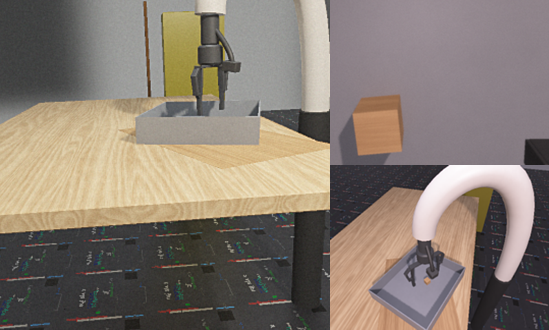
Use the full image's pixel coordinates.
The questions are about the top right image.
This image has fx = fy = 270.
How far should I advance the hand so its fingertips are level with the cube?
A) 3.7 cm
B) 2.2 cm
B)
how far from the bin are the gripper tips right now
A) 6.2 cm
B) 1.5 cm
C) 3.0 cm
A)
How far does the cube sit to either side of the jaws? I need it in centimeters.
Left: 0.6 cm
